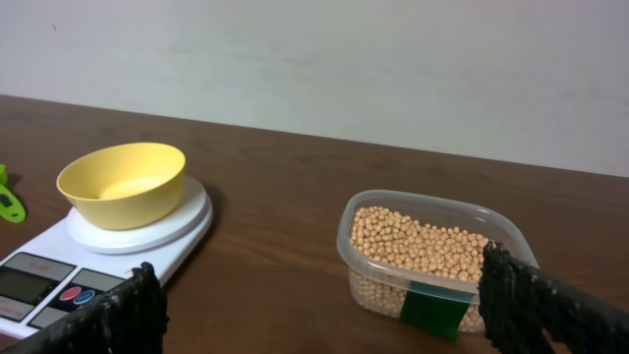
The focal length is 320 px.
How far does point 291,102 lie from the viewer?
616mm

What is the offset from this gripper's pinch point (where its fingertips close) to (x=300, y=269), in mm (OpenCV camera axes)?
(-11, 63, 235)

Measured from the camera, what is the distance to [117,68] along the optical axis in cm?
66.9

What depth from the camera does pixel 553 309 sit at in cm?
6.4

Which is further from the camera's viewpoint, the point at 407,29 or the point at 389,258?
the point at 407,29

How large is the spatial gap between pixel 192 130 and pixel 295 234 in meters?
0.38

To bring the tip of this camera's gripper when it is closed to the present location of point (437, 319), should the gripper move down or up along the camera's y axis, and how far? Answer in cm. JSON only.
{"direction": "down", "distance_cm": 8.2}

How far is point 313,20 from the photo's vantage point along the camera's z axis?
53.5 centimetres

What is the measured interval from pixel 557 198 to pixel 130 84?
0.81 metres

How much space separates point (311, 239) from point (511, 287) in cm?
30.1

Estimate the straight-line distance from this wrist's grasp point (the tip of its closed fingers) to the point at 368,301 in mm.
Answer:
211

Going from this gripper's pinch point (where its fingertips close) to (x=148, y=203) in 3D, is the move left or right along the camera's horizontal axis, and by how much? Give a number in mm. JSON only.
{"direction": "left", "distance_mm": 154}

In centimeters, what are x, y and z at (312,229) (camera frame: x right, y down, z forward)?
(0.1, 6.5, 38.5)

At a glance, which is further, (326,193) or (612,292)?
(326,193)

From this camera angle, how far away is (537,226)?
0.40 m

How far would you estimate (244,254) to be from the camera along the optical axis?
1.131 ft

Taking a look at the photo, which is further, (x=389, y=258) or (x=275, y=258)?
(x=275, y=258)

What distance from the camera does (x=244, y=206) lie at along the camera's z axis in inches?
16.56

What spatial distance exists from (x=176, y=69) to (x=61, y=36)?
0.881 feet

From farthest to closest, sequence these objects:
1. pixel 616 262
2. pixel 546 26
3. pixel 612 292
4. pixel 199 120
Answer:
pixel 199 120, pixel 546 26, pixel 616 262, pixel 612 292

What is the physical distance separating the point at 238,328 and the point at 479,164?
1.557 feet

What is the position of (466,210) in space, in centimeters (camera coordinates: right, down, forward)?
(15.4, 3.5, 31.5)

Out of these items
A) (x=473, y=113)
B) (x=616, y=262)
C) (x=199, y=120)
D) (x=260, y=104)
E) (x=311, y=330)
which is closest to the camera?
(x=311, y=330)

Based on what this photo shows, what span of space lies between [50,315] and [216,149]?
0.35 m

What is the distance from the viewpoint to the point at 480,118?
1.809 feet

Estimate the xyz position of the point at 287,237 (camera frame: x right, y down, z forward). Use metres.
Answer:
(-0.028, 0.072, 0.371)

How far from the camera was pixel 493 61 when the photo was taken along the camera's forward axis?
0.50 m
